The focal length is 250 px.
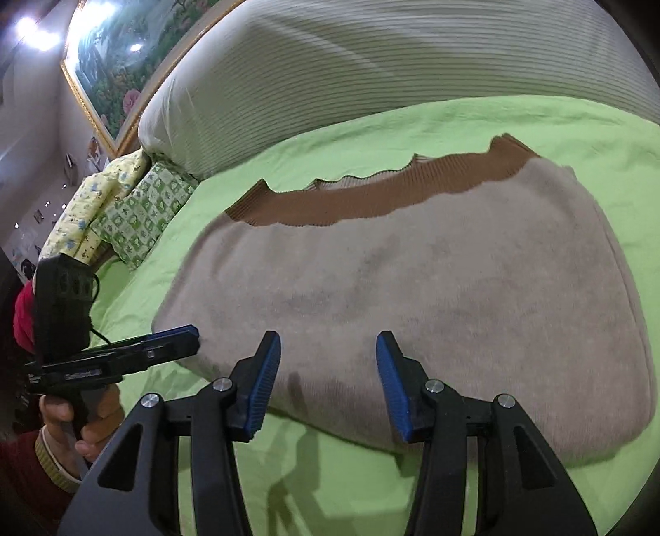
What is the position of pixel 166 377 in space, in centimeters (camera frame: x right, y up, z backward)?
(-19.1, -12.6, -23.7)

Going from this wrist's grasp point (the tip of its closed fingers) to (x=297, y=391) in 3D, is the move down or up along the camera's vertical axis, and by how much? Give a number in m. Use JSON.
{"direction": "down", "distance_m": 0.041}

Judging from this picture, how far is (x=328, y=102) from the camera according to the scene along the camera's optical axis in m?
0.385

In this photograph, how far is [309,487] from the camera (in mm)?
125

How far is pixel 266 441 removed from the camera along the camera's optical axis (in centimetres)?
16.3

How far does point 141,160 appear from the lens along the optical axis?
625 millimetres

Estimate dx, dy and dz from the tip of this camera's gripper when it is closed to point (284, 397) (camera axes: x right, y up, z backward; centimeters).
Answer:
(-3.0, -5.0, -2.8)

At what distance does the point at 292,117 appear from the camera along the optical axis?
1.399 ft

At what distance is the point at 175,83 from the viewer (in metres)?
0.407

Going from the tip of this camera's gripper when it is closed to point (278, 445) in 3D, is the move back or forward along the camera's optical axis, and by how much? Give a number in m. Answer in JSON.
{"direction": "forward", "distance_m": 0.028}

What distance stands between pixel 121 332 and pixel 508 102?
2.637 feet

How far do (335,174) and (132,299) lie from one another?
0.517 m

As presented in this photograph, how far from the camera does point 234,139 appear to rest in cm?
50.3

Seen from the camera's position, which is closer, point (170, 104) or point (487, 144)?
point (487, 144)

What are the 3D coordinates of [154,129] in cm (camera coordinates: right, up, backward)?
(-50.0, 41.0, -52.2)

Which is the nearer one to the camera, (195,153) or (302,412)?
(302,412)

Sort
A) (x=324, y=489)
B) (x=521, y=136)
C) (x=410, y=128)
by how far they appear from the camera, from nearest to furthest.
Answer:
(x=324, y=489)
(x=521, y=136)
(x=410, y=128)

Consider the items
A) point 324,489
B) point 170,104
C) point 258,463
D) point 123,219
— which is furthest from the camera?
point 123,219

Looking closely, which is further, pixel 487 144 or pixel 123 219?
pixel 123 219

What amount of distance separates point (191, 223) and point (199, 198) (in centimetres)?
9.6

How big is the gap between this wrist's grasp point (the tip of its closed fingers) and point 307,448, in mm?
91

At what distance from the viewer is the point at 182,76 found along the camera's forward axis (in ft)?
1.274

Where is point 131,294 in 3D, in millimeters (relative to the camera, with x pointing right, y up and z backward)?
(-477, -57, -484)

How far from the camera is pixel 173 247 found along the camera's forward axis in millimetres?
502

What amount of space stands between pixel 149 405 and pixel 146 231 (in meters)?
0.743

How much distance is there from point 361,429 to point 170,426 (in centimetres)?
10.6

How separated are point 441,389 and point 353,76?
17.52 inches
